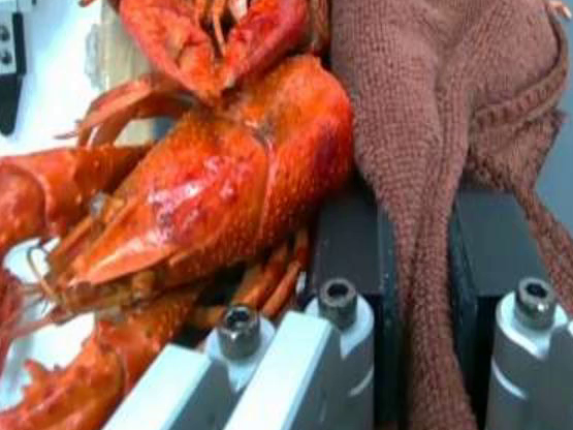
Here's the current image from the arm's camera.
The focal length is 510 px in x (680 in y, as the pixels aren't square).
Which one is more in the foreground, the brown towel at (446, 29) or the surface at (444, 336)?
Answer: surface at (444, 336)
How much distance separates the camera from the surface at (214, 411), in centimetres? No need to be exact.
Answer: 8
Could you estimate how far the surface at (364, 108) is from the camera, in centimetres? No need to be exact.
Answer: 12
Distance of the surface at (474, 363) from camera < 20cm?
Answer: Yep.
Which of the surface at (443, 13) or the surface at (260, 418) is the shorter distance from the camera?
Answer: surface at (260, 418)
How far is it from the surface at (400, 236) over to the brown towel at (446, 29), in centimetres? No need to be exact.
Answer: 5
